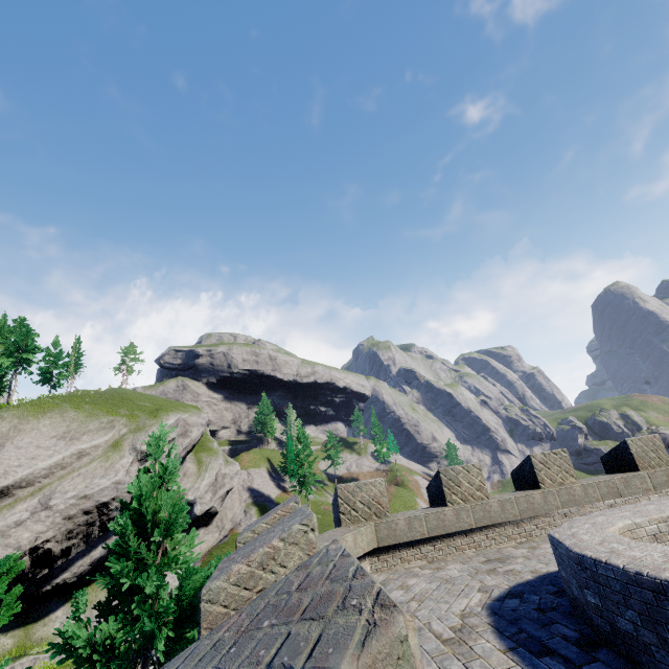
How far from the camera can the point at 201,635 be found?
3193mm

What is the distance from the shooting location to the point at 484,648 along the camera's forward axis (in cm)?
441

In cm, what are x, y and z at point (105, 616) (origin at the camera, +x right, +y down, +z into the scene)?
(-514, 631, 749)

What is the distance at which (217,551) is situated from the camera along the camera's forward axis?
4478 centimetres

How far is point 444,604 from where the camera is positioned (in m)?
5.86

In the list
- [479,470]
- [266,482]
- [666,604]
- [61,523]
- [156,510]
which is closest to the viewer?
[666,604]

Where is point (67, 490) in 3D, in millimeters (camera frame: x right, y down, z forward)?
(-23442, 13716, 29359)

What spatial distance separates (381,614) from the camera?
3.51 feet

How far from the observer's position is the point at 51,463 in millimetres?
30469

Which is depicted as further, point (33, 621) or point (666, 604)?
point (33, 621)

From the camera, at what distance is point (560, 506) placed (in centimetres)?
934

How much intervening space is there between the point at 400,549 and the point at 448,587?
6.65 feet

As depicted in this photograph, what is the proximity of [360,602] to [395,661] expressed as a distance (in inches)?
11.1

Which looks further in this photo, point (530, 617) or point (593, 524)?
point (593, 524)

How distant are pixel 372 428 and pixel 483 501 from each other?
65.9 metres

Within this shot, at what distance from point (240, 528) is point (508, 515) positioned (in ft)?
167

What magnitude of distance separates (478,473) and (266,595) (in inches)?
368

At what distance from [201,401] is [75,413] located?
1633 inches

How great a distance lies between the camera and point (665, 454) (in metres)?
10.7

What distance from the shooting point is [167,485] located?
317 inches

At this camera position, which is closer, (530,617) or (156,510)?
(530,617)

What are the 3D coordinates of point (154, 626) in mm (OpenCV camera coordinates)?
(-3135, 5080, 5816)

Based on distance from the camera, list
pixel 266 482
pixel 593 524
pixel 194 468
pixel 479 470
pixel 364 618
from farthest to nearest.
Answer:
pixel 266 482 → pixel 194 468 → pixel 479 470 → pixel 593 524 → pixel 364 618
